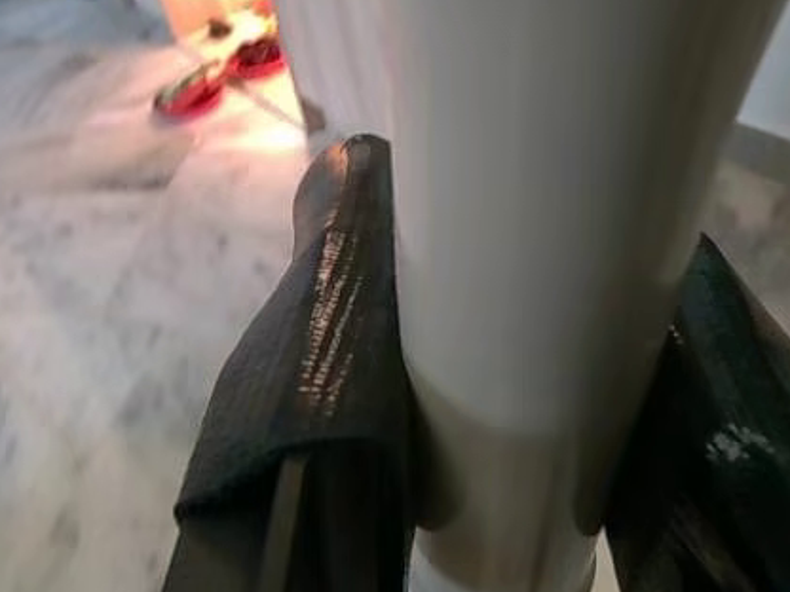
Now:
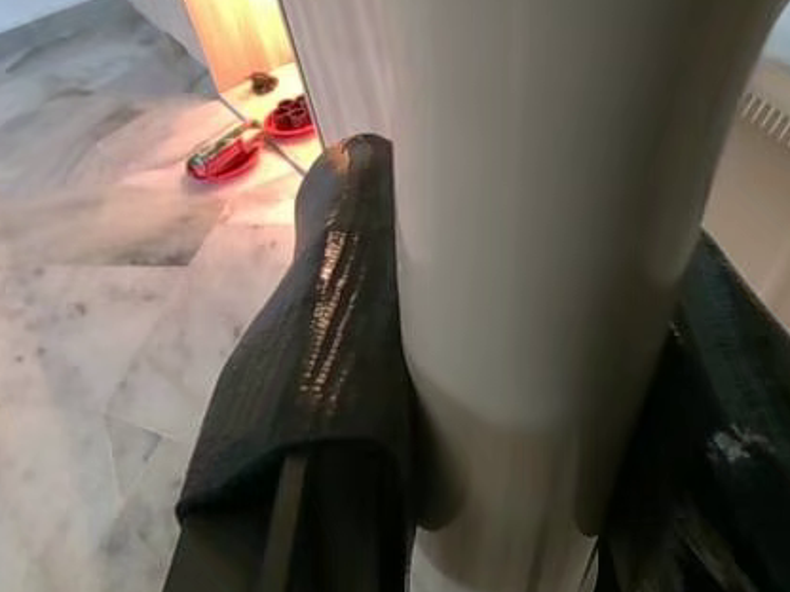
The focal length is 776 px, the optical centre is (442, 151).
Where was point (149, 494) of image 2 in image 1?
[158, 372]
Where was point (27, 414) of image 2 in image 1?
[27, 319]
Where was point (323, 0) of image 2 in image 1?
out of view
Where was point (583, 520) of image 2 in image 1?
on the gripper
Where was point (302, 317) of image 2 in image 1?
on the gripper
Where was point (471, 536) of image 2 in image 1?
on the gripper
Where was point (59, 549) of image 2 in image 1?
[79, 422]
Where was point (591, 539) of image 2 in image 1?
on the gripper
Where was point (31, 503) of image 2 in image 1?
[44, 390]
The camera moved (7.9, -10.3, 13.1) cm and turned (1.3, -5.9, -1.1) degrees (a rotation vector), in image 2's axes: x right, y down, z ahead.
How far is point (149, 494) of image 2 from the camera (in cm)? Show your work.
In image 1: (158, 372)
Lens distortion: small
Corrected for the turn = (158, 372) rotated by (-1.3, 5.9, 1.1) degrees = (240, 379)
Shift in y = 379 - 494 = -115 px
Pixels from centre = 379 - 151 = 228 px
Depth = (focal length * move down - pixels from centre * move ahead) / shift = (776 * (-10.3) - 228 * 13.1) / (-115) = (-7992.8 - 2986.8) / (-115) = -10979.6 / (-115) = 95.5 cm
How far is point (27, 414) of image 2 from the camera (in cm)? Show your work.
In image 1: (27, 319)
Lens distortion: small
Corrected for the turn = (27, 319) rotated by (-1.3, 5.9, 1.1) degrees = (120, 322)
Shift in x = 120 - 27 = 93 px
Pixels from centre = 120 - 442 = -322 px
Depth = (focal length * move right - pixels from centre * move ahead) / shift = (776 * 7.9 - (-322) * 13.1) / 93 = (6130.4 - (-4218.2)) / 93 = 10348.6 / 93 = 111.3 cm
